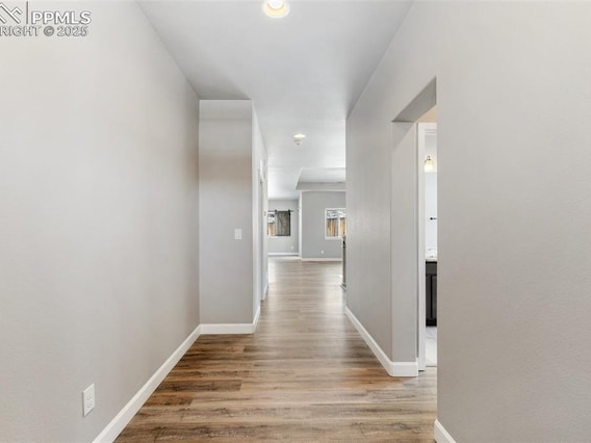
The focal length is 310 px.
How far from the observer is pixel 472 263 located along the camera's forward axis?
1.43 metres

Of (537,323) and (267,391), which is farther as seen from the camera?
(267,391)

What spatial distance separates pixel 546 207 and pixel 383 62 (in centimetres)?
211

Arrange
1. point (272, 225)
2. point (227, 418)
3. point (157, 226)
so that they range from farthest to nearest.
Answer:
1. point (272, 225)
2. point (157, 226)
3. point (227, 418)

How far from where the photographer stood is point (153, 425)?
189 cm

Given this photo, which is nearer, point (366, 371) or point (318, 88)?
point (366, 371)

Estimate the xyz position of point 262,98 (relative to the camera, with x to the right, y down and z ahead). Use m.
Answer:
(-0.37, -1.41, 3.49)

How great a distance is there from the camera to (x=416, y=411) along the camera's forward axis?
81.3 inches

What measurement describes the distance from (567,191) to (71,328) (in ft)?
6.59

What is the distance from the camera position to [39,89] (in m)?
1.23

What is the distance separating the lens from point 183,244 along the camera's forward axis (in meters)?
2.97

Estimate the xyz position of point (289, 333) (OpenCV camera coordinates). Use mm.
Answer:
(-67, 1330, 3632)

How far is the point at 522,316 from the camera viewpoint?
1124 mm

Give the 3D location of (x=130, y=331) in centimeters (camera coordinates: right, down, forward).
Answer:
(-105, 70, 193)

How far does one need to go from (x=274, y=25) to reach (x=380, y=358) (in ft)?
9.51

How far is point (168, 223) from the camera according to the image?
257cm

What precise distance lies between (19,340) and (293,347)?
244 cm

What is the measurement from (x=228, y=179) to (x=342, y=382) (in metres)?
2.39

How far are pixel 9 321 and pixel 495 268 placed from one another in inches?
73.9

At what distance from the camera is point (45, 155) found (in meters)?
1.25

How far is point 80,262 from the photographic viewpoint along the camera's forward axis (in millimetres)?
1458

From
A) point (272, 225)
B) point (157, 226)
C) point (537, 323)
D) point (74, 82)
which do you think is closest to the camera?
point (537, 323)
